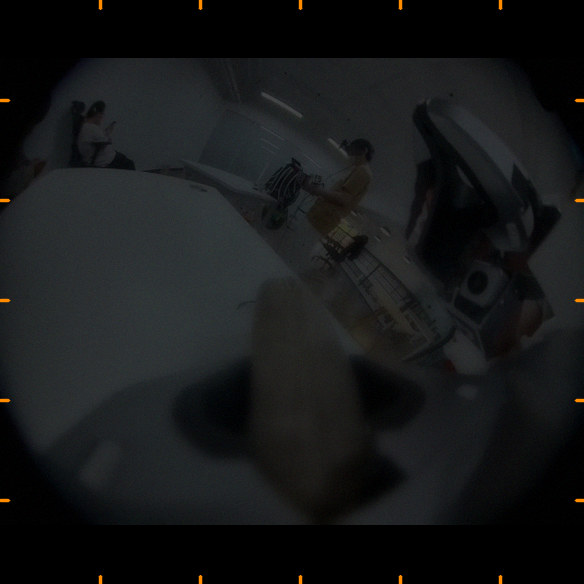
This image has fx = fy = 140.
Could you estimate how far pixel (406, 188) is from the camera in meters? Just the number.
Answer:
2.75
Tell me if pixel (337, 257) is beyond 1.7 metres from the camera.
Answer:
yes
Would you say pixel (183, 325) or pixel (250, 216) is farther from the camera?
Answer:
pixel (250, 216)
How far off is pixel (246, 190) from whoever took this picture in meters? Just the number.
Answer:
0.68
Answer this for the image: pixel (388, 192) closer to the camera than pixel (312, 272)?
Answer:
no
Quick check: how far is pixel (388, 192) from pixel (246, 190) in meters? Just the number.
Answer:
4.60
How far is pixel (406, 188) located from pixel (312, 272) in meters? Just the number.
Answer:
3.77
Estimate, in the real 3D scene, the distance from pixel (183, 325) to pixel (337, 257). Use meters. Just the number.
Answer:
2.84
